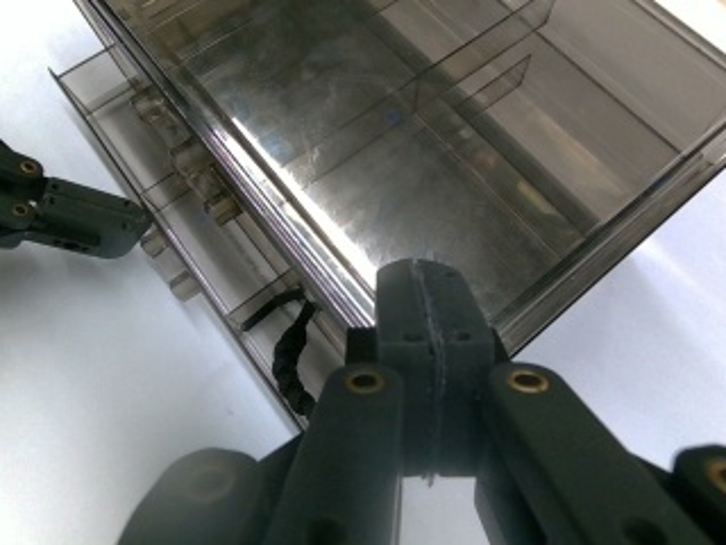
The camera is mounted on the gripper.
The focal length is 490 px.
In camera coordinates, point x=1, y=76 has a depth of 0.274m.
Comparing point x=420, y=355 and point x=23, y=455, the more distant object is point x=23, y=455.
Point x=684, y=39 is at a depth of 0.144m.
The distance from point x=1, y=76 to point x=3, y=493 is 0.218m.
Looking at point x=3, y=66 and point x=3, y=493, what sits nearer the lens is point x=3, y=493.
